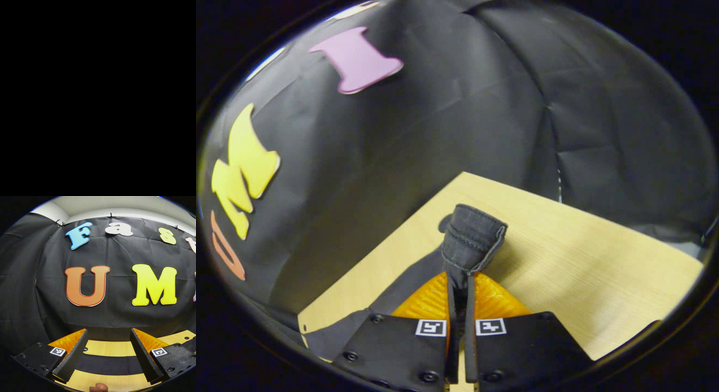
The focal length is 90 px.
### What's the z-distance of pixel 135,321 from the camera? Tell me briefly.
Looks like 48.9 centimetres.

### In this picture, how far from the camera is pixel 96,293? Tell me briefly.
Pixel 96,293 sits about 52.3 centimetres away.

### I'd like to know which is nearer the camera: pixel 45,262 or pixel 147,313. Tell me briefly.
Pixel 147,313 is closer.

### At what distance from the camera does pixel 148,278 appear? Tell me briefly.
Maybe 45.8 centimetres.

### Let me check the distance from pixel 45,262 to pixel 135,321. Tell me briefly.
About 81.3 centimetres apart.

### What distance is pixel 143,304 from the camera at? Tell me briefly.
Around 47.1 centimetres.

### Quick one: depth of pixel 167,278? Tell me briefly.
Looks like 42.8 centimetres.

